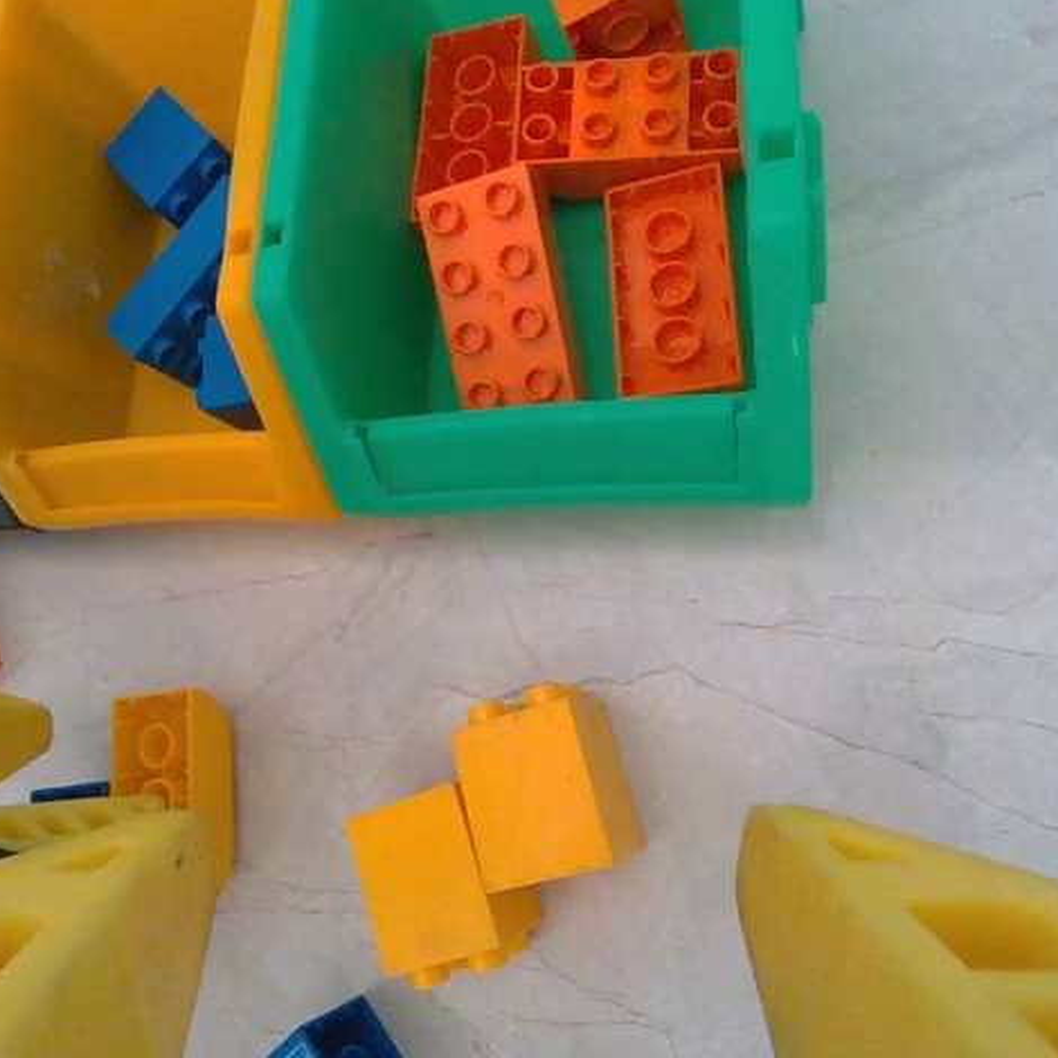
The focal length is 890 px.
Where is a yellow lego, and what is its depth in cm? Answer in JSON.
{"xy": [440, 924], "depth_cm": 20.7}
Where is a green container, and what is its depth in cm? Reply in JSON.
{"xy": [345, 302], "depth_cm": 22.6}
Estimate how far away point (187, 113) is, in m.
0.297
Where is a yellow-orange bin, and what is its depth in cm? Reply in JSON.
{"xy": [46, 248], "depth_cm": 28.8}
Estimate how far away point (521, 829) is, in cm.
20.3
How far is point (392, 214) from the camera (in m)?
0.252
